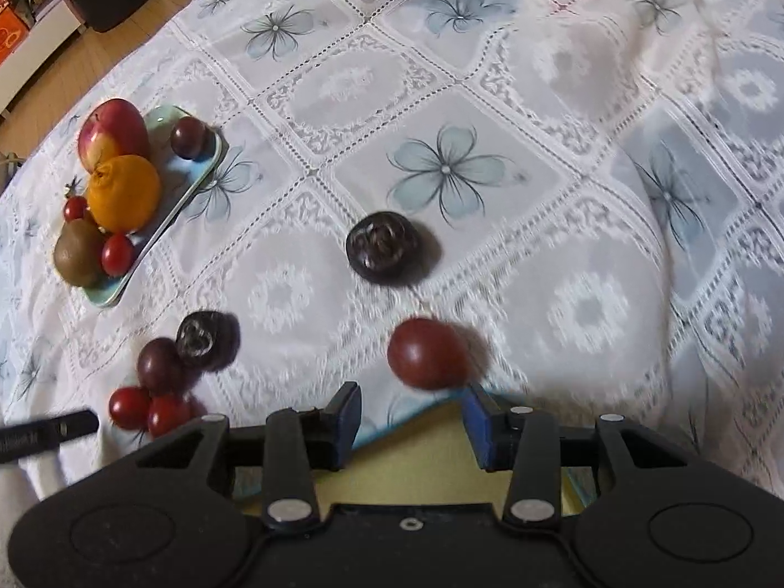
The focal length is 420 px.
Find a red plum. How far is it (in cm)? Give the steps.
Position in the image: (425, 354)
Edges: (387, 357), (468, 350)
Size in the image = sqrt((468 - 387)**2 + (357 - 350)**2) = 81 px
Real size ~ 4.1 cm
Depth = focal length * real size / size in the image = 420 * 4.1 / 81 = 21.3 cm
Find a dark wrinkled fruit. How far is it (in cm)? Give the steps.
Position in the image: (383, 246)
Edges: (353, 269), (412, 223)
Size in the image = sqrt((412 - 353)**2 + (269 - 223)**2) = 75 px
Real size ~ 4.2 cm
Depth = focal length * real size / size in the image = 420 * 4.2 / 75 = 23.5 cm
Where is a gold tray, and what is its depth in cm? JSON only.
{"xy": [403, 481], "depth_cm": 20.2}
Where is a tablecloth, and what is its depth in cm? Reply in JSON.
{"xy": [570, 160], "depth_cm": 25.2}
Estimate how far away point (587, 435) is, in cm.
8.7
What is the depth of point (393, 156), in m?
0.270
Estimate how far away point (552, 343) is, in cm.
21.4
